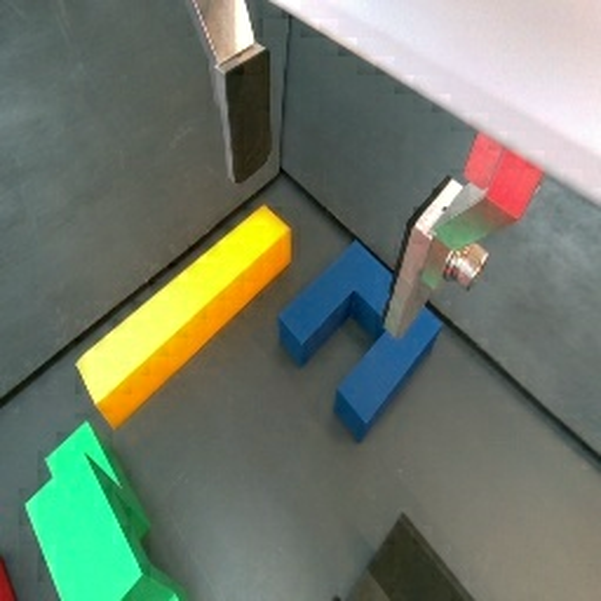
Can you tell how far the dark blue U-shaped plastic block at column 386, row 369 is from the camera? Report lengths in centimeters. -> 29.1 centimeters
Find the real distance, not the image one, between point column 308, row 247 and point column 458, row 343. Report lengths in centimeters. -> 16.4 centimeters
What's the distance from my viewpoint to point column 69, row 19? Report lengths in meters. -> 0.298 meters
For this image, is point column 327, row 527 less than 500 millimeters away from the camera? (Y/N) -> Y
